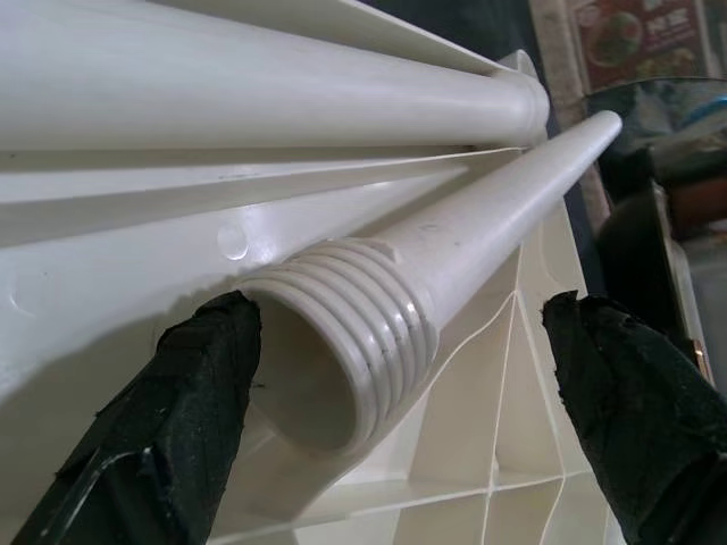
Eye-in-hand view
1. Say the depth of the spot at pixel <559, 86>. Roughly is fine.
Roughly 90 cm.
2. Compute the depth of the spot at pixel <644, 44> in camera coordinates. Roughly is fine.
I'd say 86 cm.
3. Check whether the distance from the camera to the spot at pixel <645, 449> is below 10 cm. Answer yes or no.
Yes.
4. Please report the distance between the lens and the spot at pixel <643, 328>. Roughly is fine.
8 cm.
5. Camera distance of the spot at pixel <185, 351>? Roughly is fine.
7 cm.
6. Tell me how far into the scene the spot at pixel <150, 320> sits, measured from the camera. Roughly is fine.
That's 11 cm.
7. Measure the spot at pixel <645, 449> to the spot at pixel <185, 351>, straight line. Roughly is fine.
About 7 cm.
